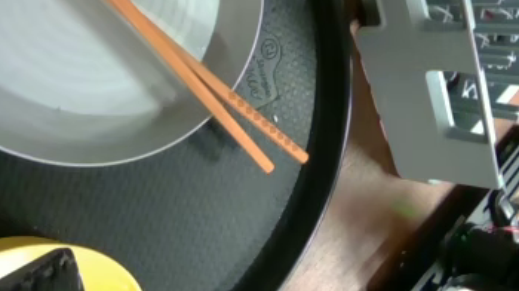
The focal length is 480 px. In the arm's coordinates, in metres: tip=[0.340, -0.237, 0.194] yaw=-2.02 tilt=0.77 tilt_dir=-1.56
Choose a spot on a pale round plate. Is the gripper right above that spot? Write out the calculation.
Pale round plate: at (2, 42)
Going straight down, the gripper lands at: (58, 124)
Gap right in the image ≈ -0.020 m
Gap up in the image ≈ 0.042 m
Image right, in the arm's axes = (cos(yaw), sin(yaw)) = (cos(-2.02), sin(-2.02)) = (-0.434, -0.901)
Image up, in the arm's axes = (-sin(yaw), cos(yaw)) = (0.901, -0.434)
Move = gap right · image right + gap up · image up = -0.020 · (-0.434, -0.901) + 0.042 · (0.901, -0.434) = (0.047, 0.000) m
Goal = tip + move = (0.340, -0.237) + (0.047, 0.000) = (0.387, -0.237) m
Distance to move = √(0.047² + 0.000²) = 0.047 m
Lined up (within 0.02 m)? 0.047 ≥ 0.02, so no
